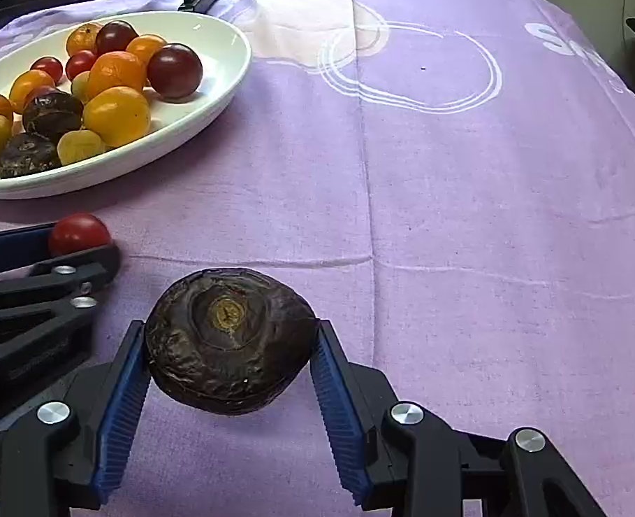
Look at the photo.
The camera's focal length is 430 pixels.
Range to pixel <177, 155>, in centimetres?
24.3cm
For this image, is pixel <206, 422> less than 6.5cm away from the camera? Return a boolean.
false
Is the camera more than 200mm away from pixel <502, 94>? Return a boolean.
true
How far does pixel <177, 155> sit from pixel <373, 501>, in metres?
0.224m
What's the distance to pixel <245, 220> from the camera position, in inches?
8.4in
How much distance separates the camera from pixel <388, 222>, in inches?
8.4in
